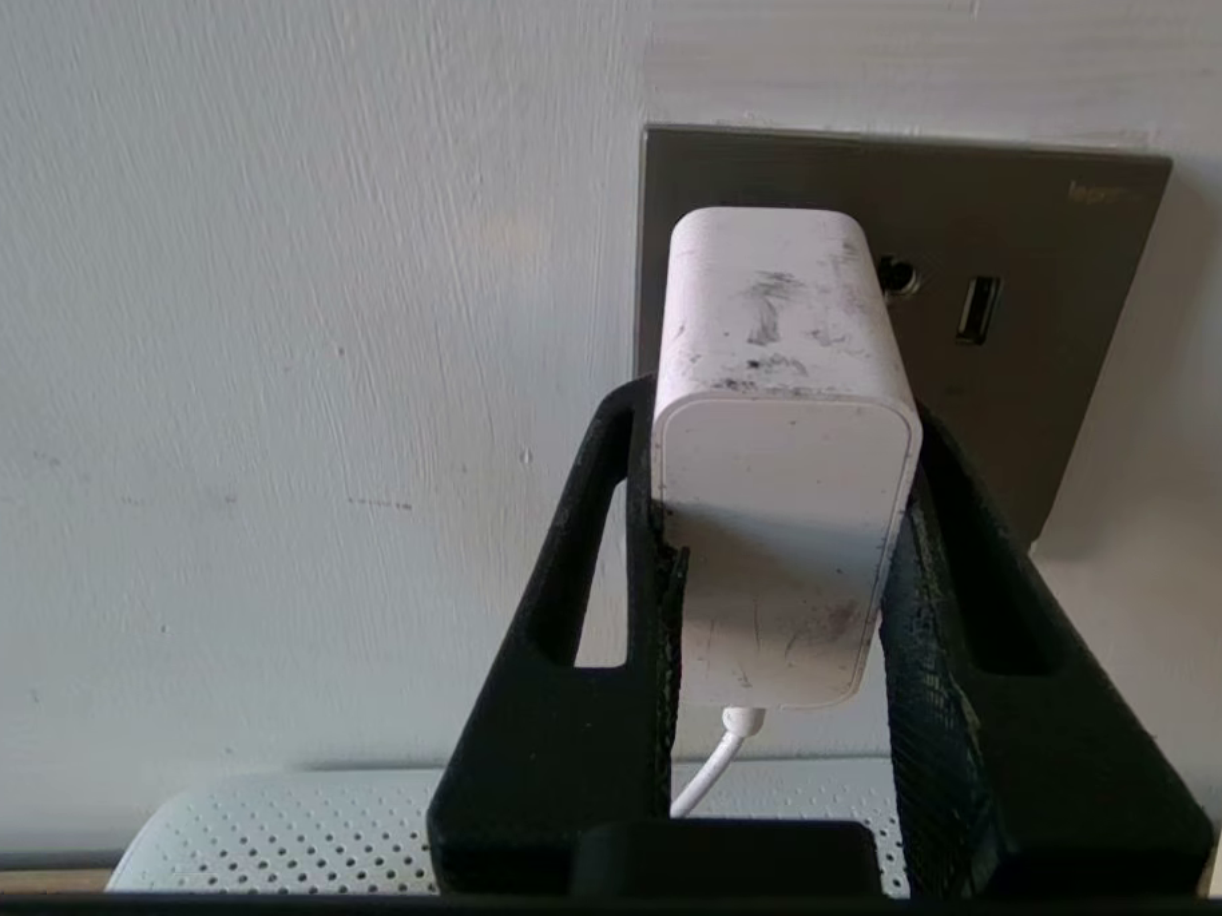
### Give the pixel coordinates of the adapter.
[786, 449]

